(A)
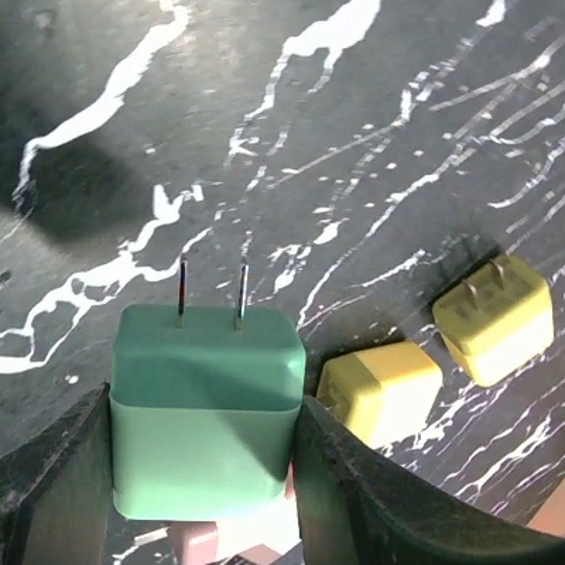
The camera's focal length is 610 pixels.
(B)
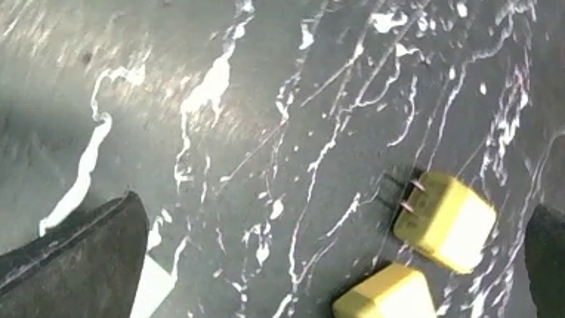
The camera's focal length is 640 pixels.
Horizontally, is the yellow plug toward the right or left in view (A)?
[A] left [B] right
B
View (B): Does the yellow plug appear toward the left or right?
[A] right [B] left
A
